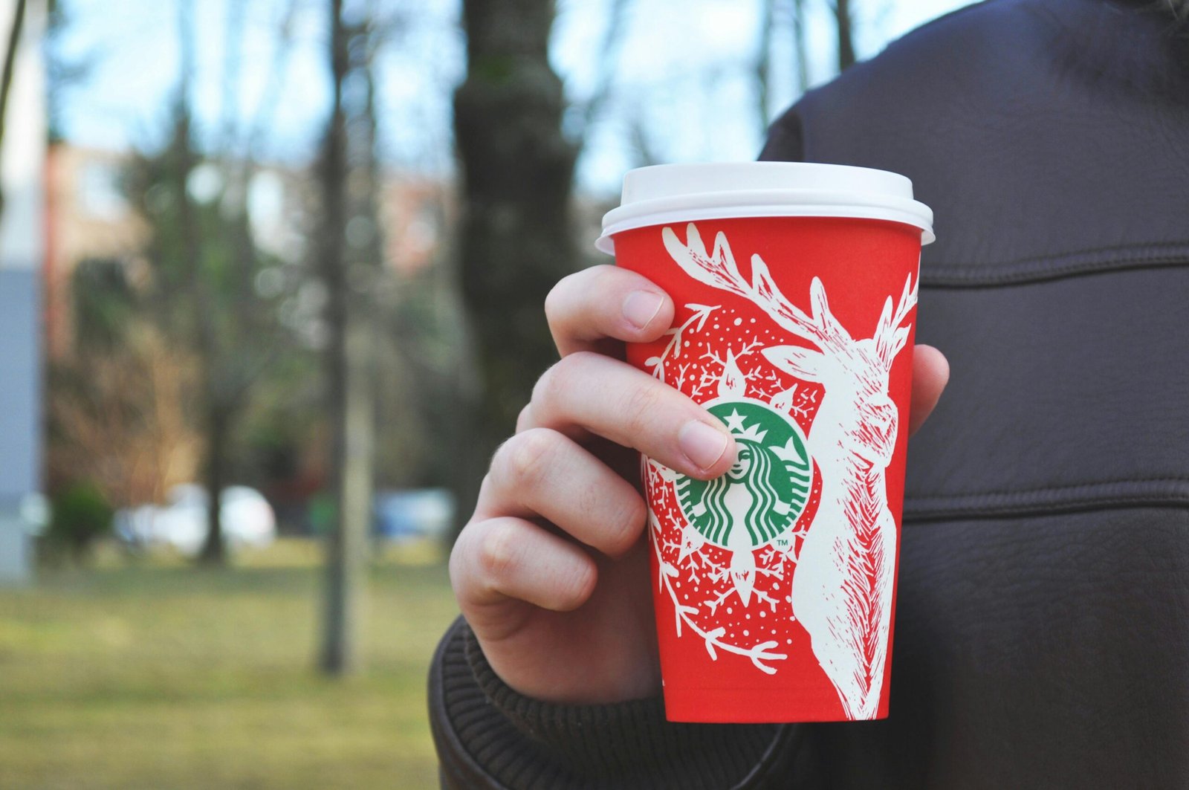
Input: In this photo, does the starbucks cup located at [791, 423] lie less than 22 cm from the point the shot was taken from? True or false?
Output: False
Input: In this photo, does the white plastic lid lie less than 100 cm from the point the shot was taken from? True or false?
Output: True
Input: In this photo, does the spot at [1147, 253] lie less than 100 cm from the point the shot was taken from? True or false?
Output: True
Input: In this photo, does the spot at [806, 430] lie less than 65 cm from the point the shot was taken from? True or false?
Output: True
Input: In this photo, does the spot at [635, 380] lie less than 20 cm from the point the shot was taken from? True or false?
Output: False
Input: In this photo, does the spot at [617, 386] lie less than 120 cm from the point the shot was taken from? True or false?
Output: True
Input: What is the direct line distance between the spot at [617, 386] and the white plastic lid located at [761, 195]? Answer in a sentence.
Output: The distance separating the spot at [617, 386] and the white plastic lid located at [761, 195] is roughly 6.6 cm.
